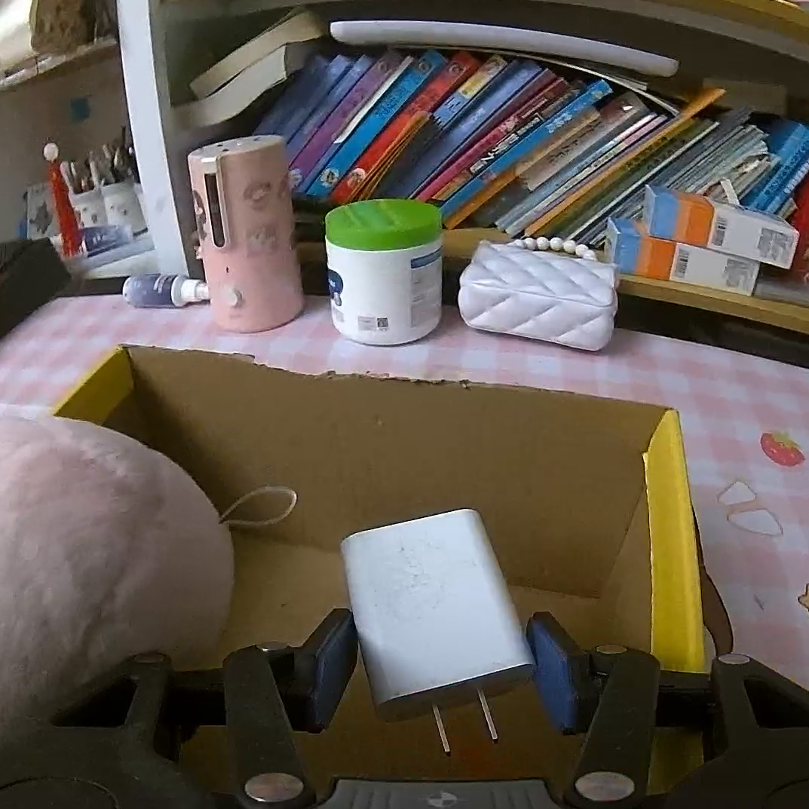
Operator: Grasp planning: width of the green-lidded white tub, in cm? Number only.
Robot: 9.2
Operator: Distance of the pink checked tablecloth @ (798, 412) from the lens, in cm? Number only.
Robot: 40.9
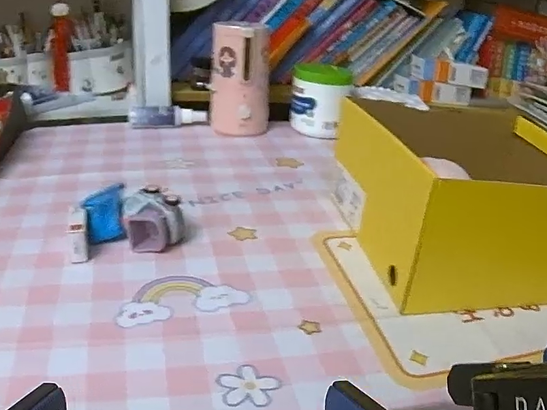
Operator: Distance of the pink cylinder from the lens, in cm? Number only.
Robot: 69.5
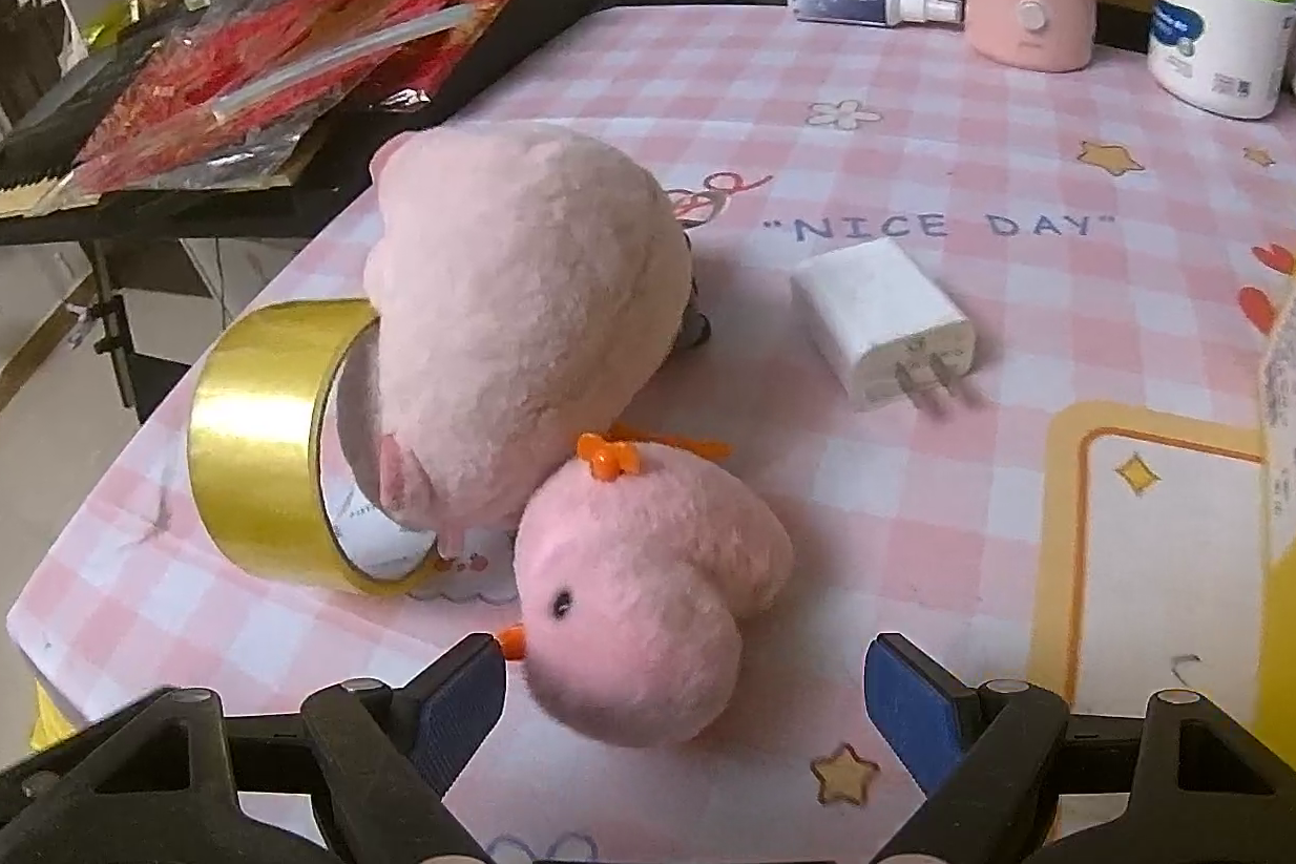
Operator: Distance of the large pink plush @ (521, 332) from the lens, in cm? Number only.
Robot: 17.0
